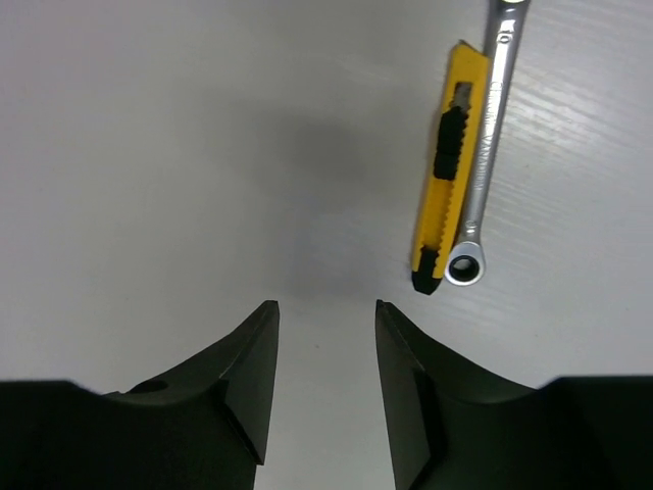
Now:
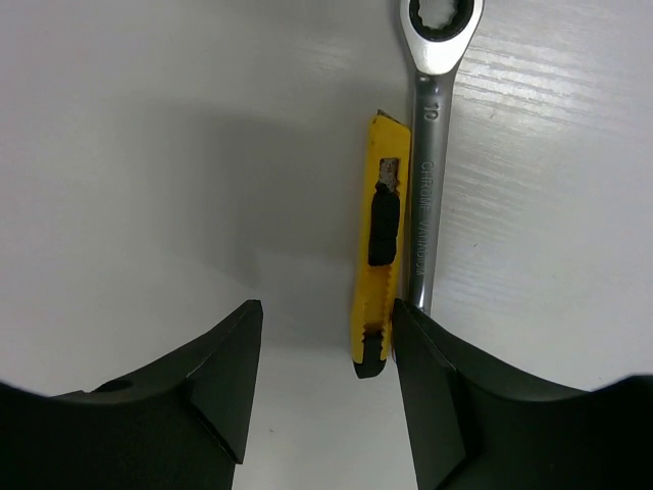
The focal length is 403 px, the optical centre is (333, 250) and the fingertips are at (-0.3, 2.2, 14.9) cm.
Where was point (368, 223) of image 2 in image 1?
[437, 137]
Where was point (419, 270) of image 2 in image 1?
[477, 185]
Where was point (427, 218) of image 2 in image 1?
[488, 136]
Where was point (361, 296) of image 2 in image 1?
[427, 207]
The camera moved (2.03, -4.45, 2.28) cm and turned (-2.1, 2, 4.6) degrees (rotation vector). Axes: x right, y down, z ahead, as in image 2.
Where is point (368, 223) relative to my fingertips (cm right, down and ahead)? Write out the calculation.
Same point in image 1: (437, 137)
Lens distortion: small
Corrected for the turn = (437, 137) rotated by (2.1, -2, -4.6) degrees = (413, 114)
Shift in y = 114 - 223 = -109 px
Pixels from centre = 114 - 250 = -136 px
Depth = (focal length * move down - pixels from centre * move ahead) / shift = (403 * (-4.45) - (-136) * 2.28) / (-109) = (-1793.35 - (-310.08)) / (-109) = -1483.27 / (-109) = 13.6 cm
Right of the camera = (x - centre x) * depth / focal length = (368 - 333) * 13.6 / 403 = 1.2 cm
Down from the camera = (y - centre y) * depth / focal length = (223 - 250) * 13.6 / 403 = -0.9 cm
Offset = (right, down, depth) - fingertips = (1.2, -0.9, 13.6) - (-0.3, 2.2, 14.9) = (1.5, -3.1, -1.3) cm
Would the fingertips close on that exact spot? no
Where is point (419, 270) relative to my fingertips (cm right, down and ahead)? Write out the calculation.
Same point in image 1: (477, 185)
Lens distortion: small
Corrected for the turn = (477, 185) rotated by (2.1, -2, -4.6) degrees = (456, 160)
Shift in y = 160 - 270 = -110 px
Pixels from centre = 160 - 250 = -90 px
Depth = (focal length * move down - pixels from centre * move ahead) / shift = (403 * (-4.45) - (-90) * 2.28) / (-110) = (-1793.35 - (-205.2)) / (-110) = -1588.15 / (-110) = 14.4 cm
Right of the camera = (x - centre x) * depth / focal length = (419 - 333) * 14.4 / 403 = 3.1 cm
Down from the camera = (y - centre y) * depth / focal length = (270 - 250) * 14.4 / 403 = 0.7 cm
Offset = (right, down, depth) - fingertips = (3.1, 0.7, 14.4) - (-0.3, 2.2, 14.9) = (3.4, -1.5, -0.5) cm
Would the fingertips close on that exact spot? maybe
